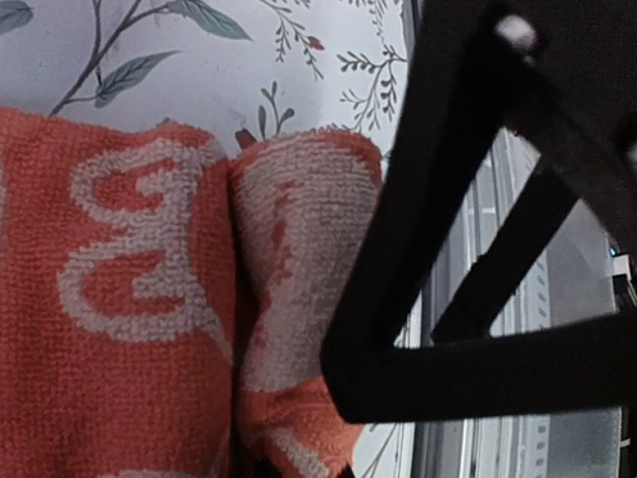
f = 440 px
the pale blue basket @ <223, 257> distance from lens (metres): no pale blue basket visible
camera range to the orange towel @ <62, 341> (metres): 0.063
